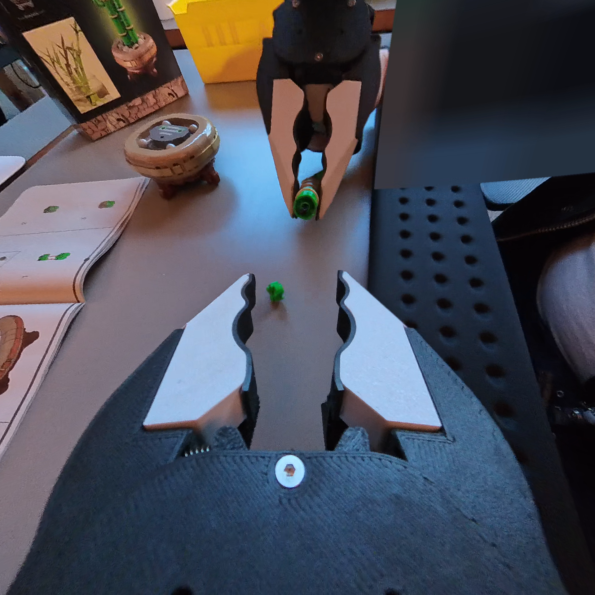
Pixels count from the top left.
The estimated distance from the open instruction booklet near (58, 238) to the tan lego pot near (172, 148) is 16.2 centimetres.
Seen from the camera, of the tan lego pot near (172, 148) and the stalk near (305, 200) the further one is the tan lego pot.
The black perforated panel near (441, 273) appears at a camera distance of 18.8 centimetres.
